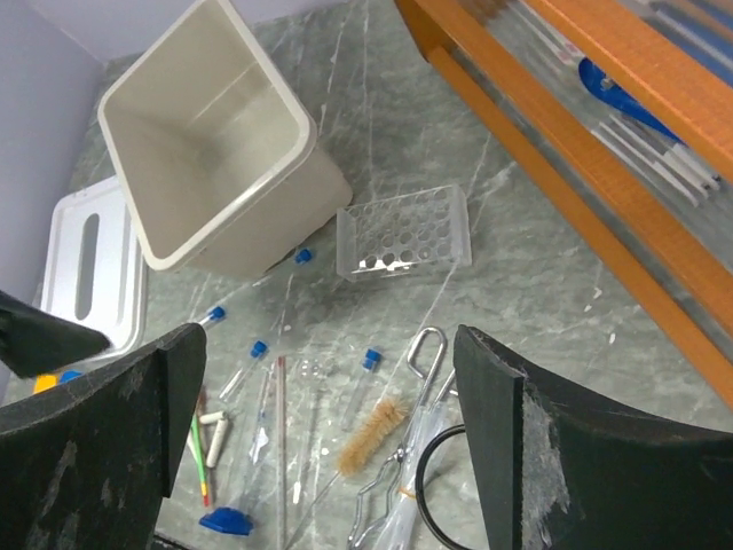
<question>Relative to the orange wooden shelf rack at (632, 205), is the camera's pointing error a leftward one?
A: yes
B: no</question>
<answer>A</answer>
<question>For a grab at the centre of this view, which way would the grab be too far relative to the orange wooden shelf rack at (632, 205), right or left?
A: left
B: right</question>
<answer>A</answer>
